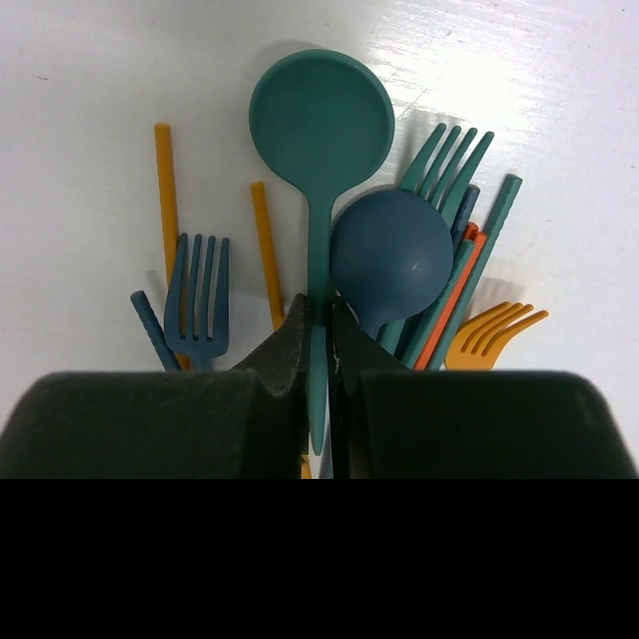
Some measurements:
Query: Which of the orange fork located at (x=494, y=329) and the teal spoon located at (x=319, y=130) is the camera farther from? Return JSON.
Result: {"estimate": "orange fork"}
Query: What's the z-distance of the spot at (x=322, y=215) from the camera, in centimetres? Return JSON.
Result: {"estimate_cm": 12.4}
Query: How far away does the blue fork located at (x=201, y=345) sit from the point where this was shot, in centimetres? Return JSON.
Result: {"estimate_cm": 14.3}
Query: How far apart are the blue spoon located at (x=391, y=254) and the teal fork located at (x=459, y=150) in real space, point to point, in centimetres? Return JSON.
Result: {"estimate_cm": 3.9}
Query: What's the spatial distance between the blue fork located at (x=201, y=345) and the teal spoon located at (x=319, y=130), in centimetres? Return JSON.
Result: {"estimate_cm": 8.8}
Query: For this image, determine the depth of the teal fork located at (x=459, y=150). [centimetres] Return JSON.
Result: {"estimate_cm": 12.2}
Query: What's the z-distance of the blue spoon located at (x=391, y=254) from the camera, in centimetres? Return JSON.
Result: {"estimate_cm": 12.2}
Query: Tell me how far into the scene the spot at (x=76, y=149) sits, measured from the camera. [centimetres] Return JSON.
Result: {"estimate_cm": 12.2}
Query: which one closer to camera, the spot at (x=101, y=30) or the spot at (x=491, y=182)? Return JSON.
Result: {"estimate": "spot at (x=101, y=30)"}
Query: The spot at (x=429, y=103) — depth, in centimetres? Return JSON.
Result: {"estimate_cm": 11.9}
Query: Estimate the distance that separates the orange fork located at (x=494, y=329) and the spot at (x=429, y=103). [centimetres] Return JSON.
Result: {"estimate_cm": 9.2}
